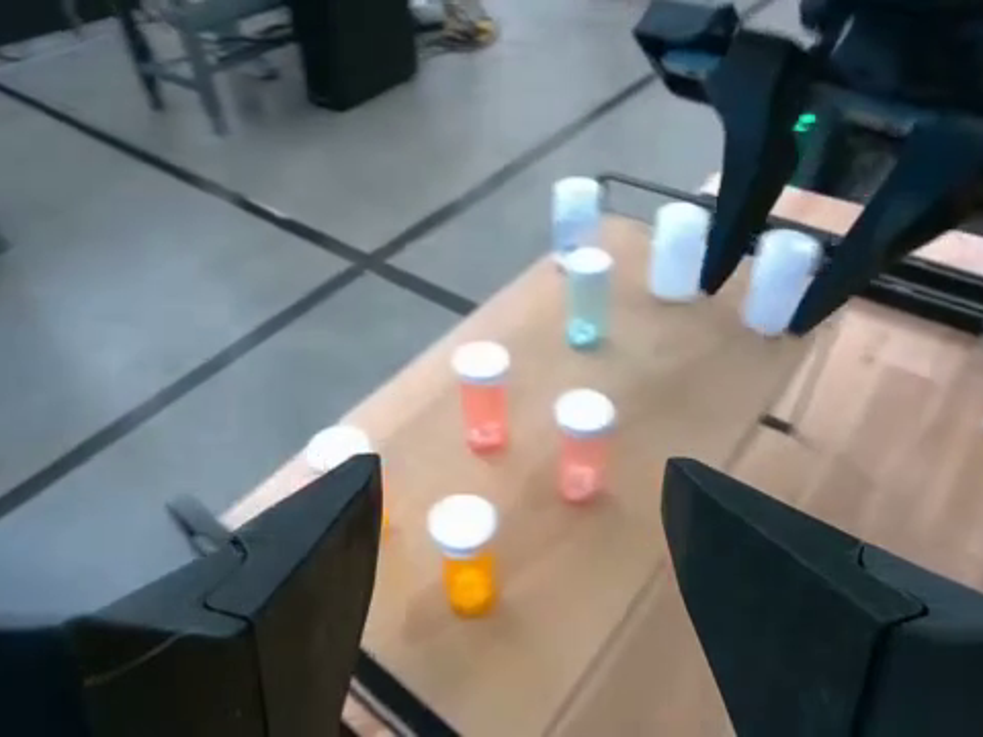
Would a sideways shift to the camera's right take the gripper toward or away from the white bottle at [682, 222]?
=> toward
A tray lid slides in from the camera's right side. Which is hidden first: the white bottle at [682, 222] or the white cap at [459, 521]?
=> the white bottle
If the photo is rotated 90 degrees clockwise, which ends up farther right: the white bottle at [682, 222] or the white cap at [459, 521]?
=> the white bottle
For a loop over y counting down from height-1 in top-left-origin pixel coordinates, which is reached first, the white cap at [459, 521] or the pink bottle at [582, 410]?
=> the white cap
If you ran a tape measure from the lens to each object, which of the white bottle at [682, 222] or the white cap at [459, 521] would give the larger reading?
=> the white bottle
